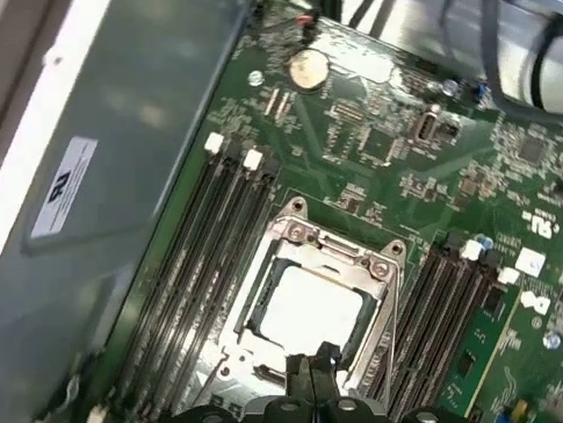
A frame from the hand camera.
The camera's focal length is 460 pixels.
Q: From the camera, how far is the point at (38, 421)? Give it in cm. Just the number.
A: 20.6
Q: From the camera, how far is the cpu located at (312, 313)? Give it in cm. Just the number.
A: 23.4
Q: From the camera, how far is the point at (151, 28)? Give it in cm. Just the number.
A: 14.0
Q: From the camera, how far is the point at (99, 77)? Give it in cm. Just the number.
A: 12.2
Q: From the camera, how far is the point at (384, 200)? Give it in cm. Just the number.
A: 24.0
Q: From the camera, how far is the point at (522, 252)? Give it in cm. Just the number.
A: 23.9
